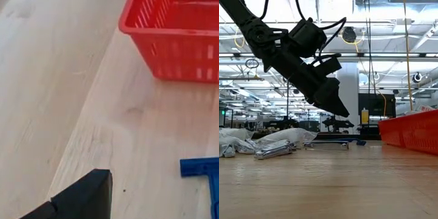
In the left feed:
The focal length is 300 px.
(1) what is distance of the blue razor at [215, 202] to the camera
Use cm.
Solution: 16.1 cm
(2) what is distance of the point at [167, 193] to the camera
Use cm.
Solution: 17.2 cm
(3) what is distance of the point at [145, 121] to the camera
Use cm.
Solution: 20.5 cm
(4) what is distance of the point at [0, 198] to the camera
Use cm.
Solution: 19.9 cm
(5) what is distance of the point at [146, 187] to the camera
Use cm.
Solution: 17.8 cm
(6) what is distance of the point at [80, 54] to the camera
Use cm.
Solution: 25.8 cm
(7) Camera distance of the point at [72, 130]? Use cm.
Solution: 21.6 cm
